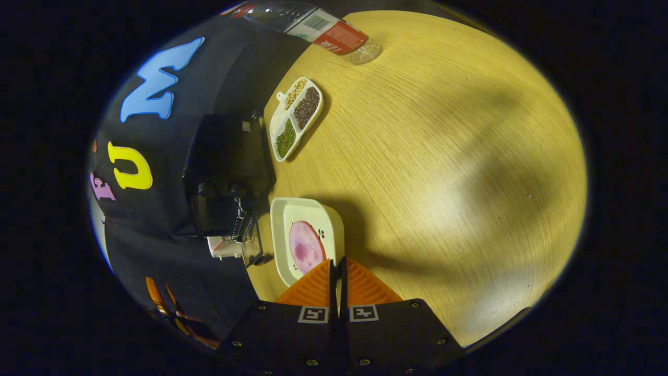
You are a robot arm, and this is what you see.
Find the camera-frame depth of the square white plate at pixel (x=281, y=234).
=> 247 millimeters.
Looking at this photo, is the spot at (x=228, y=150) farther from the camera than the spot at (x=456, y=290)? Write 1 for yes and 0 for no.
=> 1
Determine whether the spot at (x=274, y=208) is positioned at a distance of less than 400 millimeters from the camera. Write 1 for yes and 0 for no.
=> 1
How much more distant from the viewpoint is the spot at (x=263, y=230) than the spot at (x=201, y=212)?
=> 98 millimeters.
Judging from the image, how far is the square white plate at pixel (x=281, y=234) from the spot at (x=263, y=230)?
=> 181 millimeters.
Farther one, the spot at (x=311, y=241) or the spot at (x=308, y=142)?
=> The spot at (x=308, y=142).
